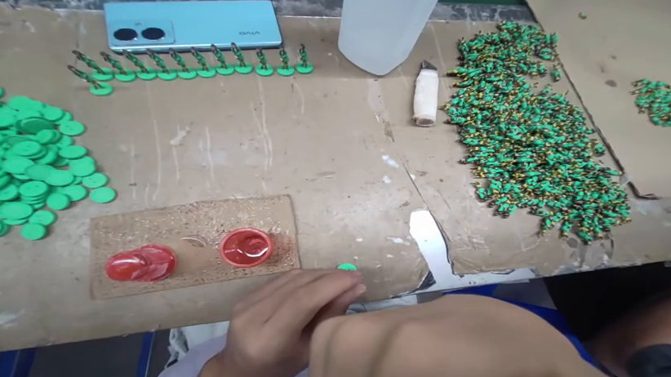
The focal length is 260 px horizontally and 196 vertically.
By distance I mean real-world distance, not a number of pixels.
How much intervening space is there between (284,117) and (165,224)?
171mm

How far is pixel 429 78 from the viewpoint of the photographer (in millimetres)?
291

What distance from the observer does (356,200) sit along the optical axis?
24.4cm

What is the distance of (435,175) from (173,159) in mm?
250

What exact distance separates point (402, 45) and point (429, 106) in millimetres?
77

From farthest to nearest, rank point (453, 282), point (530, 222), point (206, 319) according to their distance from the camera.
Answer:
point (530, 222) → point (453, 282) → point (206, 319)

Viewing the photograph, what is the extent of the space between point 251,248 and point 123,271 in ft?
0.28

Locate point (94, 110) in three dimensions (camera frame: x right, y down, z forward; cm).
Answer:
(-22.0, -9.3, 24.8)

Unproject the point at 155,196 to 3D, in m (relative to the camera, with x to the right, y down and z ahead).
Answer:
(-0.158, 0.010, 0.229)

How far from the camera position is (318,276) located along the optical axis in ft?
0.53

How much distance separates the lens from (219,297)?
0.20 metres

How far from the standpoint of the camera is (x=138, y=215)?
21.8 cm

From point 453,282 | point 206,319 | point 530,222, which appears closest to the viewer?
point 206,319

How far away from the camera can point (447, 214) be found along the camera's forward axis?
245 millimetres

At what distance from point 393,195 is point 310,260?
113mm

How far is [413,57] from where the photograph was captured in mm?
309

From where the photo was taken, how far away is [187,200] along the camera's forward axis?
0.23m

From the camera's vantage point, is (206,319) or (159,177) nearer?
(206,319)

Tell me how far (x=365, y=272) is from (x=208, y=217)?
0.502 feet

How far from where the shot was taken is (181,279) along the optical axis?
0.666 feet

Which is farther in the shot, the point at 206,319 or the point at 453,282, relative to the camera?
the point at 453,282

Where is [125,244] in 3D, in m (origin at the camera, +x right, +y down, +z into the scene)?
(-0.173, 0.062, 0.210)

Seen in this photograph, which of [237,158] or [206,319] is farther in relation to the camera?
[237,158]
